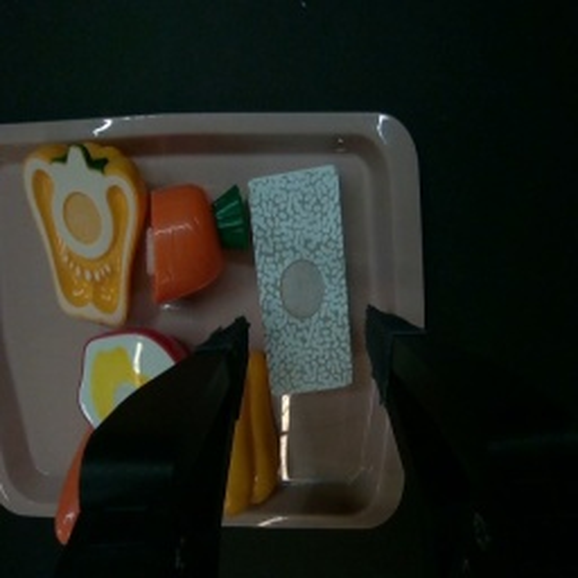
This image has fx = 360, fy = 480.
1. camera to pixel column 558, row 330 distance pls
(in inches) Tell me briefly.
About 6.5 in from the camera.
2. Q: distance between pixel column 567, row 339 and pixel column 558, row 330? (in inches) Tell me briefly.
Roughly 0.2 in in a straight line.
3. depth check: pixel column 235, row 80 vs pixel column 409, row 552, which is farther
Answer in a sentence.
Pixel column 409, row 552 sits farther back.
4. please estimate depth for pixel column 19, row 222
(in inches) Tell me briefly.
6.8 in, roughly.
